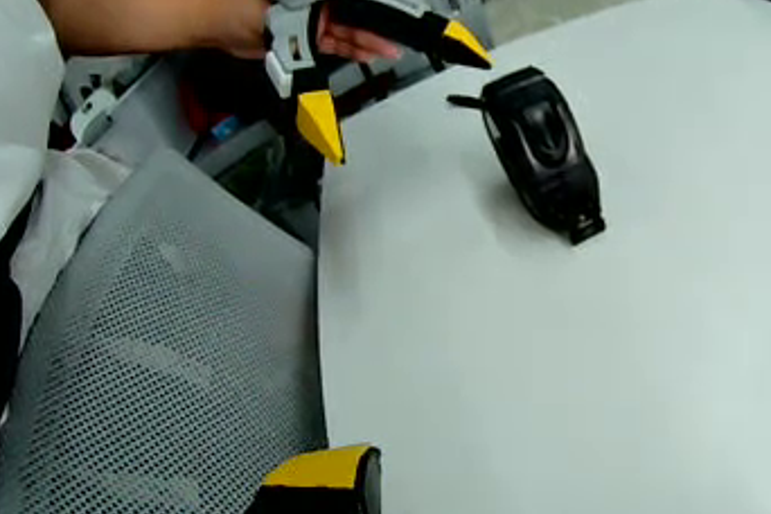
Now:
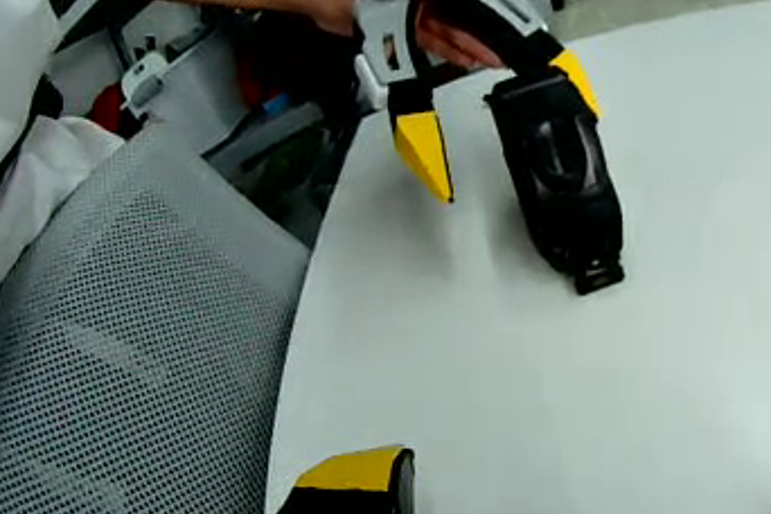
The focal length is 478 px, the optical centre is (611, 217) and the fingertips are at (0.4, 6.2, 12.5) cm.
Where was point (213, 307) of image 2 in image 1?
[243, 309]
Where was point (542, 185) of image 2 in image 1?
[536, 162]
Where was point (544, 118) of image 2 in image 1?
[535, 109]
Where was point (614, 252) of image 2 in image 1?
[595, 208]
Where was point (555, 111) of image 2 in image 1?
[543, 103]
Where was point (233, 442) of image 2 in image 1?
[285, 432]
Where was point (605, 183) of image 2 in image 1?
[582, 155]
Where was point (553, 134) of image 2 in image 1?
[545, 121]
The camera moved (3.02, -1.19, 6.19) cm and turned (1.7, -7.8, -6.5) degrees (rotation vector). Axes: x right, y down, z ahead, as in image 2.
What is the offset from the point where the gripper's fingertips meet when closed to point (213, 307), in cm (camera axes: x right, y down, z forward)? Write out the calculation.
Same point in image 1: (243, 309)
Lens distortion: too large to triangulate
Estimated depth ≈ 21.6 cm
Right of the camera ≈ -24.7 cm
Down from the camera ≈ 5.6 cm
From the fingertips = (right, down, depth) - fingertips = (-24.7, 5.6, 21.6) - (0.4, 6.2, 12.5) = (-25.1, -0.6, 9.1) cm
Between the fingers? no
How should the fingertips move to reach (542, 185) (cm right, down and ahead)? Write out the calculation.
Same point in image 1: (536, 162)
Lens distortion: small
Without the rotation = (536, 162) rotated by (-1.7, 7.8, 6.5) degrees = (607, 172)
Shift in x = 607 - 542 = 65 px
Pixels from centre = 607 - 611 = -4 px
Depth = (focal length × move right - pixels from centre × move ahead) / shift = (478 × 3.02 - (-4) × 6.19) / 65 = (1443.56 - (-24.76)) / 65 = 1468.32 / 65 = 22.6 cm
Right of the camera = (x - centre x) × depth / focal length = (542 - 611) × 22.6 / 478 = -3.3 cm
Down from the camera = (y - centre y) × depth / focal length = (185 - 217) × 22.6 / 478 = -1.5 cm
From the fingertips = (right, down, depth) - fingertips = (-3.3, -1.5, 22.6) - (0.4, 6.2, 12.5) = (-3.7, -7.7, 10.1) cm
Between the fingers? no
